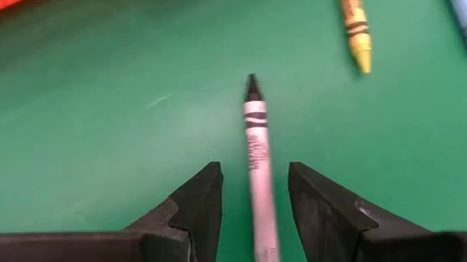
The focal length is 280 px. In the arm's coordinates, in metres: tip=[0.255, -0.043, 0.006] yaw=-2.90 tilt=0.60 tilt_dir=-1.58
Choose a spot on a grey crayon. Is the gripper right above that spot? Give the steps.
Grey crayon: pixel (256, 177)
Going straight down, the gripper lands at: (252, 177)
Error right in the picture ~ 0.002 m
Error up in the picture ~ 0.000 m
Picture right, in the arm's axes = (cos(yaw), sin(yaw)) = (cos(-2.90), sin(-2.90)) = (-0.971, -0.239)
Picture up, in the arm's axes = (-sin(yaw), cos(yaw)) = (0.239, -0.971)
Move = error right * picture right + error up * picture up = 0.002 * (-0.971, -0.239) + 0.000 * (0.239, -0.971) = (-0.002, 0.000) m
Goal = tip + move = (0.255, -0.043) + (-0.002, 0.000) = (0.253, -0.043) m
Length of the move = sqrt((-0.002)**2 + 0.000**2) = 0.002 m
Lined up (within 0.02 m)? 0.002 < 0.02, so yes
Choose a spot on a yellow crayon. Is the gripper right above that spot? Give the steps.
Yellow crayon: pixel (354, 17)
Going straight down, the gripper lands at: (252, 177)
Error right in the picture ~ 0.048 m
Error up in the picture ~ 0.073 m
Picture right, in the arm's axes = (cos(yaw), sin(yaw)) = (cos(-2.90), sin(-2.90)) = (-0.971, -0.239)
Picture up, in the arm's axes = (-sin(yaw), cos(yaw)) = (0.239, -0.971)
Move = error right * picture right + error up * picture up = 0.048 * (-0.971, -0.239) + 0.073 * (0.239, -0.971) = (-0.029, -0.082) m
Goal = tip + move = (0.255, -0.043) + (-0.029, -0.082) = (0.226, -0.125) m
Length of the move = sqrt((-0.029)**2 + (-0.082)**2) = 0.087 m
Lined up (within 0.02 m)? 0.087 >= 0.02, so no
